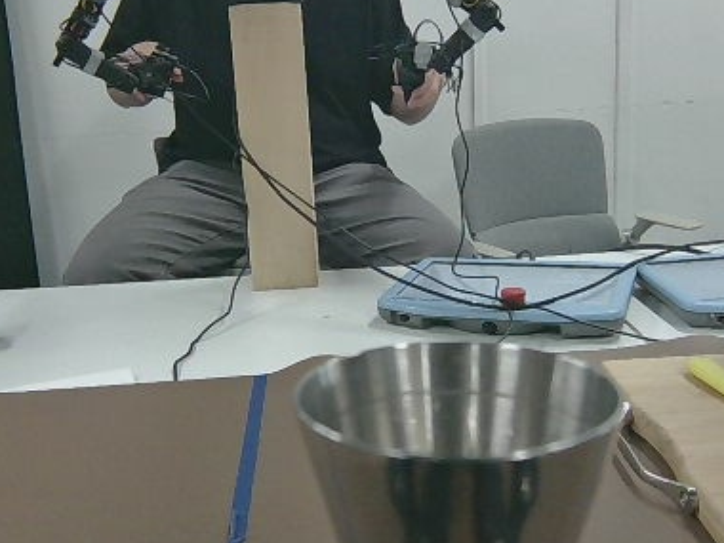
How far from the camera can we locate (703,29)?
2512 millimetres

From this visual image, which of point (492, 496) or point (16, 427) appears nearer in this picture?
point (492, 496)

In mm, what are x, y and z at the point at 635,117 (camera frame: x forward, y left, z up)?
(2562, -801, 452)

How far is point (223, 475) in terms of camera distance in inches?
20.26

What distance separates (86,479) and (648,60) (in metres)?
2.35

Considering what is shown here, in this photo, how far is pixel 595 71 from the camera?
2.52 meters

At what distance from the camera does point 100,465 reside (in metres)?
0.53

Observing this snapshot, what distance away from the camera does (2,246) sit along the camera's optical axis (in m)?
2.38

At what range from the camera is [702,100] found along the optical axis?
100.93 inches

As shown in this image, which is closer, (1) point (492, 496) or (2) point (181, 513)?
(1) point (492, 496)

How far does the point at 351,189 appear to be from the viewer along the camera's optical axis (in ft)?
5.04

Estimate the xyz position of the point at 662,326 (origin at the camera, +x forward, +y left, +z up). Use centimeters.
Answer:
(102.2, -34.9, -6.4)

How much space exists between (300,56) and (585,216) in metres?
1.21

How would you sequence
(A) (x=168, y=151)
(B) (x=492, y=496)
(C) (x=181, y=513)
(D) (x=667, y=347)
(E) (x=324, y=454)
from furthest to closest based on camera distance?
(A) (x=168, y=151) → (D) (x=667, y=347) → (C) (x=181, y=513) → (E) (x=324, y=454) → (B) (x=492, y=496)

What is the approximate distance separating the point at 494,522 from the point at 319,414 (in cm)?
6.6

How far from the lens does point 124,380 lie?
94.7 cm

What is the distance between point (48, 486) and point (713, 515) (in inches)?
14.03

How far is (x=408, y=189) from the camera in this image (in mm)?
1559

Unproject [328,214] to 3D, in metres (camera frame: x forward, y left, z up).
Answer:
(1.524, 0.057, 0.098)

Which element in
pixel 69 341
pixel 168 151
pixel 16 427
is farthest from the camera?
pixel 168 151

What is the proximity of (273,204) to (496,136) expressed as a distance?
1.02 m

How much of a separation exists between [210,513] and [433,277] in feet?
2.36

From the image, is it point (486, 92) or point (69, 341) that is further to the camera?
point (486, 92)
